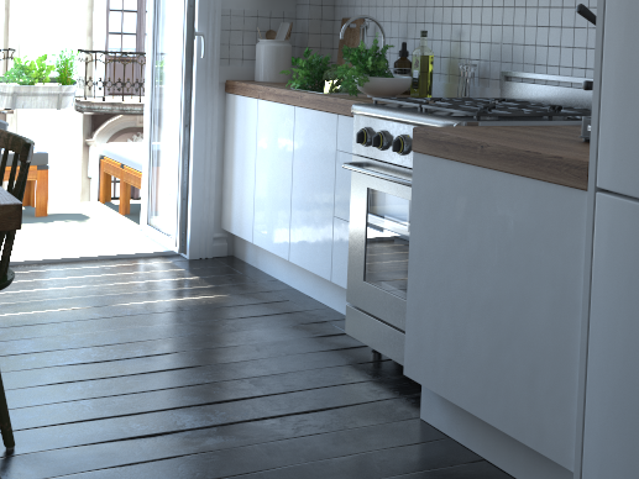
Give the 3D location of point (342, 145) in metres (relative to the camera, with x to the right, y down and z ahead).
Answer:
(0.09, -0.37, 4.28)

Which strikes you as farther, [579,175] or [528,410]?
[528,410]

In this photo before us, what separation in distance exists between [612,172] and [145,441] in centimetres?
152

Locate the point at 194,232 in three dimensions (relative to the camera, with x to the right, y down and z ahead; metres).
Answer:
(-0.60, -0.04, 5.39)

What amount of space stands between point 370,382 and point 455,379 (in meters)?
0.67

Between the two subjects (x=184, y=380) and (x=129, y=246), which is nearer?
(x=184, y=380)

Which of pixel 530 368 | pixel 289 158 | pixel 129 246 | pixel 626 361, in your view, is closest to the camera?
pixel 626 361

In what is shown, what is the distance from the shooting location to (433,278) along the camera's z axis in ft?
10.3

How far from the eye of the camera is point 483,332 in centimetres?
292

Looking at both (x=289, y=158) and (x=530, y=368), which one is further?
(x=289, y=158)

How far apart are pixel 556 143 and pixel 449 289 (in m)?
0.52

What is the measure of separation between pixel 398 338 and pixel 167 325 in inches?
40.2

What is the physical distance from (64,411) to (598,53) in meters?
1.90

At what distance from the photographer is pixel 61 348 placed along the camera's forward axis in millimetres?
3949

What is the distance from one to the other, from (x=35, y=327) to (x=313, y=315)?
3.49ft

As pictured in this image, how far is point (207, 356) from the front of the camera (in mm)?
3912

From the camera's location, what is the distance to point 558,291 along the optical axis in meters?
2.63

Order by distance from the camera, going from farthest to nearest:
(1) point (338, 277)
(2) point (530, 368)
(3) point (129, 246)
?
(3) point (129, 246)
(1) point (338, 277)
(2) point (530, 368)

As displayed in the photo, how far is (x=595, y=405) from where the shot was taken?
252 centimetres

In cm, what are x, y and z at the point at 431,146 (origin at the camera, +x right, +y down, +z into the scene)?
(32, -26, 308)

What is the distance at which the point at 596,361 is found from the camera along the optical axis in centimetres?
251

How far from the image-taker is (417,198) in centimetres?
318

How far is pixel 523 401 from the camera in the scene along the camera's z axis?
9.14 feet
